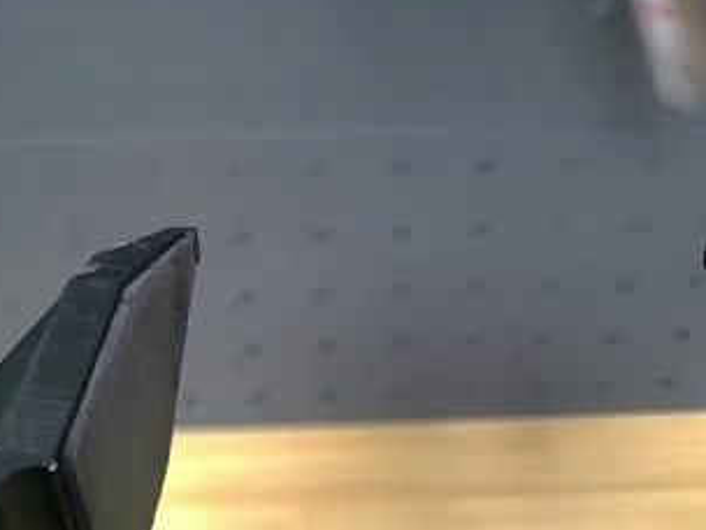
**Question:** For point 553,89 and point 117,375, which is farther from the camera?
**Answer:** Point 553,89.

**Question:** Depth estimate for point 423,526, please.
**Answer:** 303 mm.

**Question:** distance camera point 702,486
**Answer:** 309 mm.

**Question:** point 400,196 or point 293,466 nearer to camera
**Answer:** Point 400,196.

